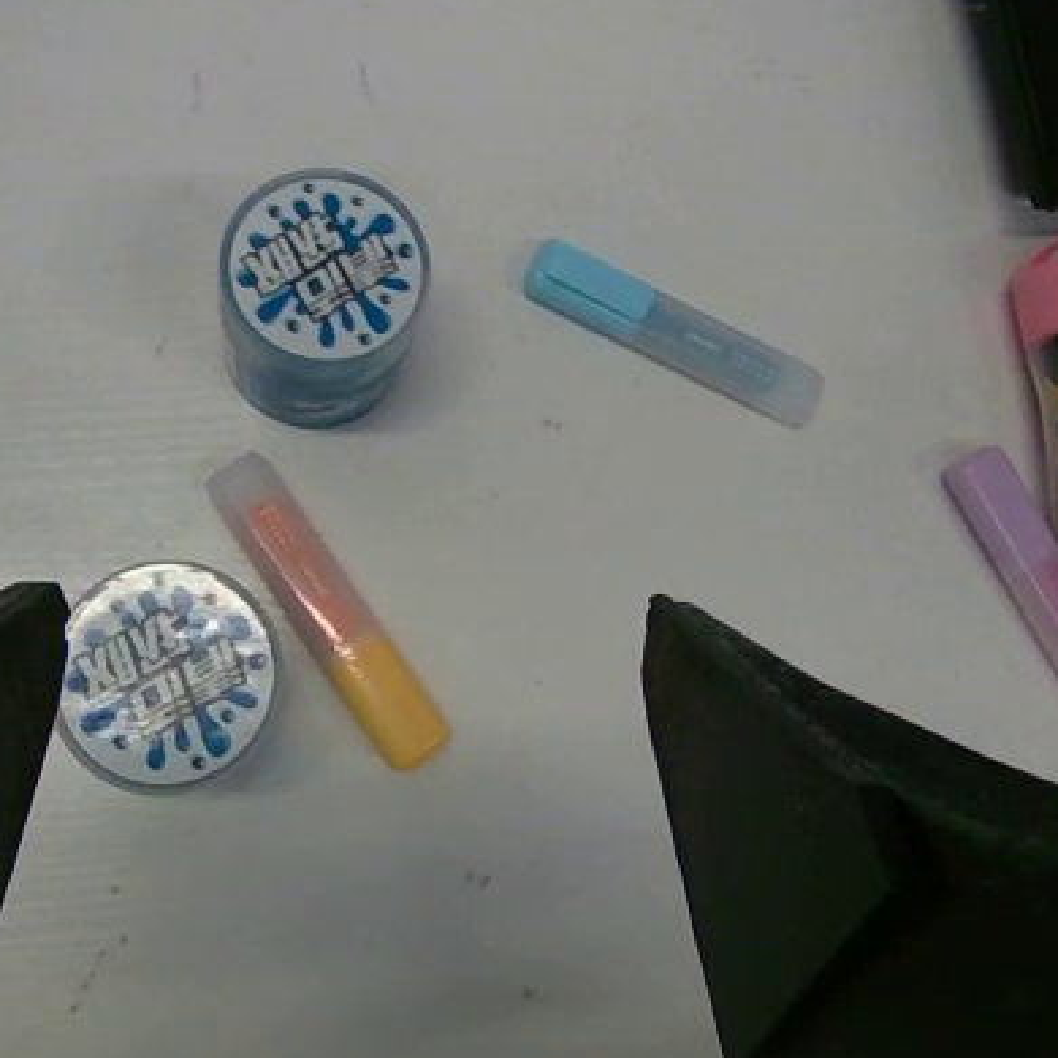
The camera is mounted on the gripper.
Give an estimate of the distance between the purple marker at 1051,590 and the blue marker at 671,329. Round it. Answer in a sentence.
The purple marker at 1051,590 and the blue marker at 671,329 are 17 cm apart.
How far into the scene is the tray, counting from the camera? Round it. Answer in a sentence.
The picture puts the tray at a depth of 41 cm.
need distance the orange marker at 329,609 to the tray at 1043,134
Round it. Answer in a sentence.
The straight-line distance between the orange marker at 329,609 and the tray is 33 cm.
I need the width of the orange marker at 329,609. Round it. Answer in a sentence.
To grasp the orange marker at 329,609, the gripper must open about 2 cm.
